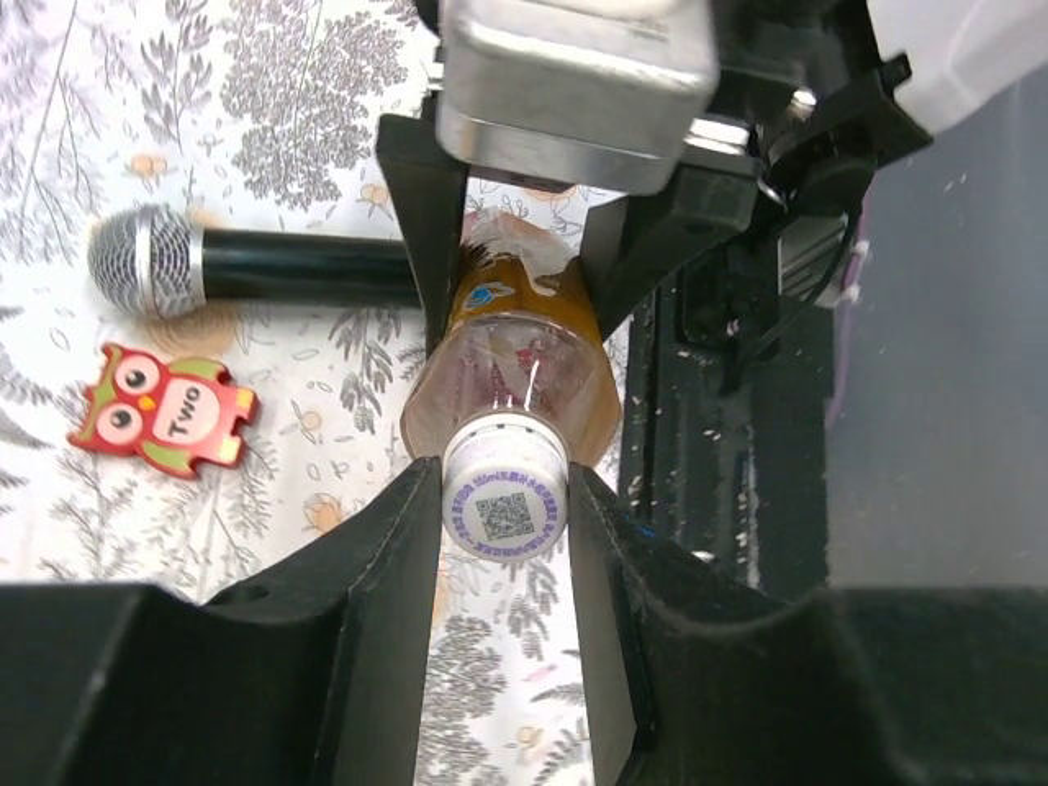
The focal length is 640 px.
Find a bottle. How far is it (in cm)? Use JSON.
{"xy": [514, 397], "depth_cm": 16.7}
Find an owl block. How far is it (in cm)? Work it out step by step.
Position in the image: (172, 413)
Opposite edges: (89, 387), (235, 431)
Size in the image = √((235 - 89)² + (431 - 387)²) = 152 px
Actual size ≈ 6.5 cm
Depth = focal length · actual size / size in the image = 640 · 6.5 / 152 = 27.4 cm
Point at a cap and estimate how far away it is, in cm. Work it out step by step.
Position in the image: (503, 459)
Opposite edges: (505, 413), (505, 562)
Size in the image = 562 - 413 = 149 px
Actual size ≈ 3.5 cm
Depth = focal length · actual size / size in the image = 640 · 3.5 / 149 = 15.0 cm
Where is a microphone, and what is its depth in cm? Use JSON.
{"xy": [154, 262], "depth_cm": 27.2}
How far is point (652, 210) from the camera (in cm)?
17.0
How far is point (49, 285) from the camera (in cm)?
30.3
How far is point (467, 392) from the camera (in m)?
0.172
